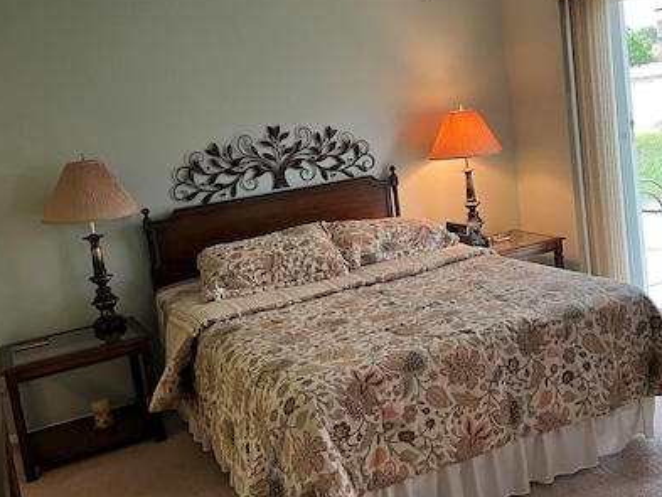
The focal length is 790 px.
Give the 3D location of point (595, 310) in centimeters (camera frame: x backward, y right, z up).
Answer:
(-298, 101, -24)

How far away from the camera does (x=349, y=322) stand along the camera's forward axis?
318 cm

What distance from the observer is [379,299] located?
348cm

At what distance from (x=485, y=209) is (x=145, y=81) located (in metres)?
2.23

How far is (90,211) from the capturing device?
3700 mm

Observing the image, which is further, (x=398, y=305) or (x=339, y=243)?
(x=339, y=243)

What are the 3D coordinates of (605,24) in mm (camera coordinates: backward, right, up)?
(-4309, 1535, 1254)

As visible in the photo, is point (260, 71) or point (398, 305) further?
point (260, 71)

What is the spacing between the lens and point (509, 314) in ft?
9.70

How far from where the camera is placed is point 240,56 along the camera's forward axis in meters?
4.33

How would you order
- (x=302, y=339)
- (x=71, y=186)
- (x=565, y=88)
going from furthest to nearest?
(x=565, y=88) → (x=71, y=186) → (x=302, y=339)

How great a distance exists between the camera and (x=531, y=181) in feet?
16.5

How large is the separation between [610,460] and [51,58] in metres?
3.16

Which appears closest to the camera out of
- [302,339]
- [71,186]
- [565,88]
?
[302,339]

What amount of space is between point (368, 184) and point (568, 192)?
4.04 feet

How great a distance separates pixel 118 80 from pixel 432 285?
6.29ft

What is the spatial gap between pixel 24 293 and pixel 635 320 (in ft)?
9.41

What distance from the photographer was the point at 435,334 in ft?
9.39

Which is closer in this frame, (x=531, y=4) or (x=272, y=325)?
(x=272, y=325)

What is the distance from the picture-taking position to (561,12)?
449cm

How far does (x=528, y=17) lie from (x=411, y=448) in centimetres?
310

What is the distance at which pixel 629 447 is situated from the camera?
3.16m

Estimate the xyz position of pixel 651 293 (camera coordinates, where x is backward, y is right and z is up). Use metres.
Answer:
(-4.58, 1.90, -0.27)
